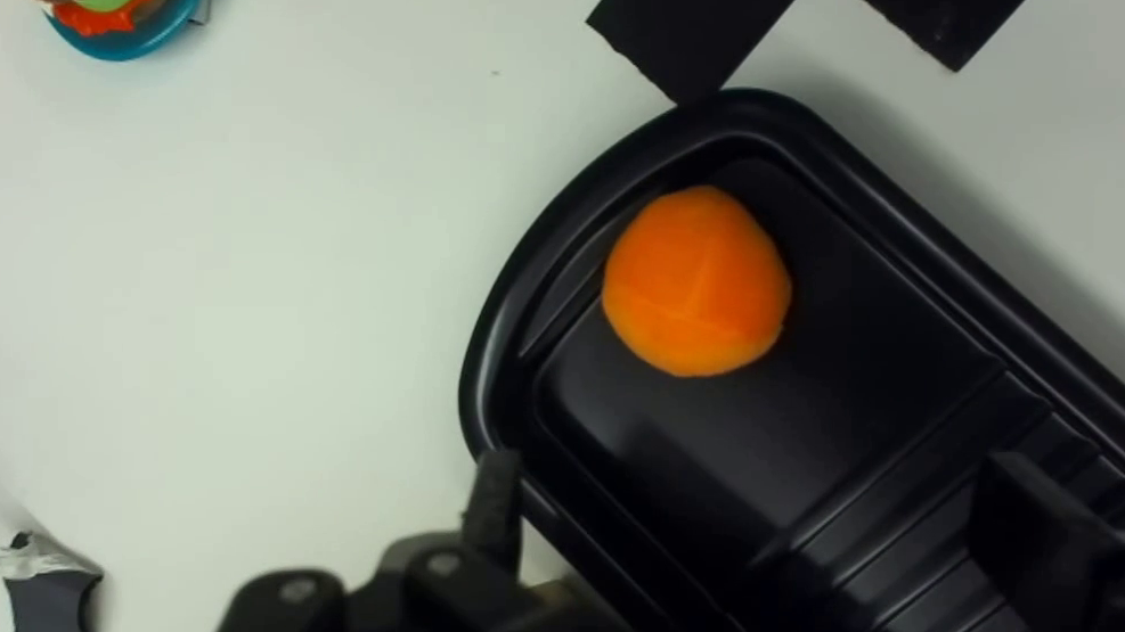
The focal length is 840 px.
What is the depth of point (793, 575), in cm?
28.8
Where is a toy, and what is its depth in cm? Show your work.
Position in the image: (699, 284)
Edges: (631, 222), (764, 355)
Size in the image = √((764 - 631)² + (355 - 222)²) = 188 px
Real size ≈ 5.7 cm
Depth = focal length · real size / size in the image = 840 · 5.7 / 188 = 25.5 cm
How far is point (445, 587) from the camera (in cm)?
11.0
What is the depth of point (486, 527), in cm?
12.7
